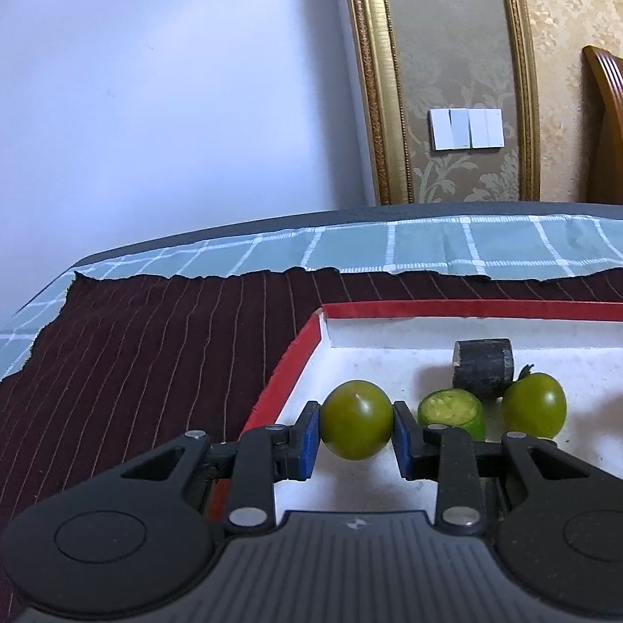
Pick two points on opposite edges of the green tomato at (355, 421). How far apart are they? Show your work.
True size ≈ 3.3 cm
Edges: (355, 460), (357, 379)
Size in the image = √((357 − 355)² + (460 − 379)²) = 81 px
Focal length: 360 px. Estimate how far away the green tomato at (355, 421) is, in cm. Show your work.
Distance from the camera = focal length × true size / size in the image = 360 × 3.3 / 81 = 14.7 cm
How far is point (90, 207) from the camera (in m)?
0.682
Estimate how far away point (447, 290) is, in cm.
29.8
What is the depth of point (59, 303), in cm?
41.9
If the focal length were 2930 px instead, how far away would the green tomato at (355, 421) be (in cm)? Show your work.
Distance from the camera = focal length × true size / size in the image = 2930 × 3.3 / 81 = 119.4 cm
